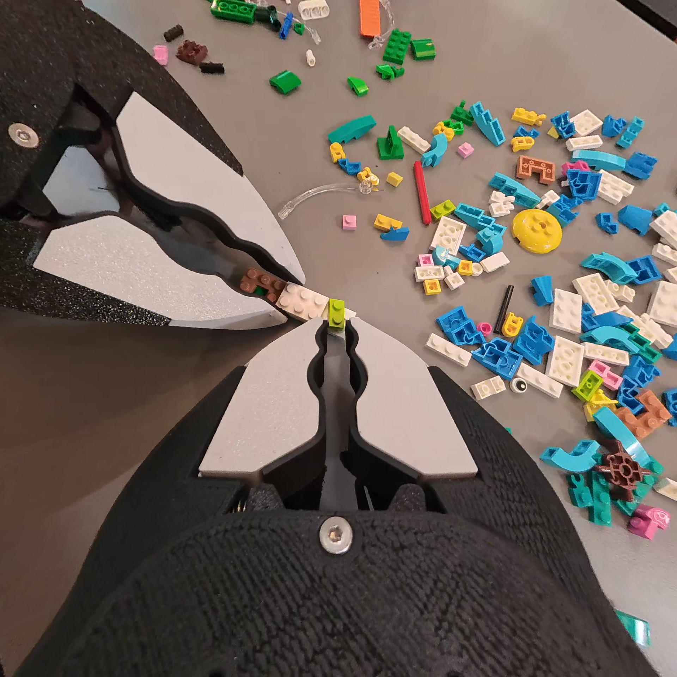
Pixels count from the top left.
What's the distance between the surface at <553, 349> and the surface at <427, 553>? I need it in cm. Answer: 15.2 cm
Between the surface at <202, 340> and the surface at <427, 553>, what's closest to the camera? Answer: The surface at <427, 553>
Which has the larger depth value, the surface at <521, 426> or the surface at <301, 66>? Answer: The surface at <301, 66>
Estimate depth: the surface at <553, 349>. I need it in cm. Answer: 15.5 cm
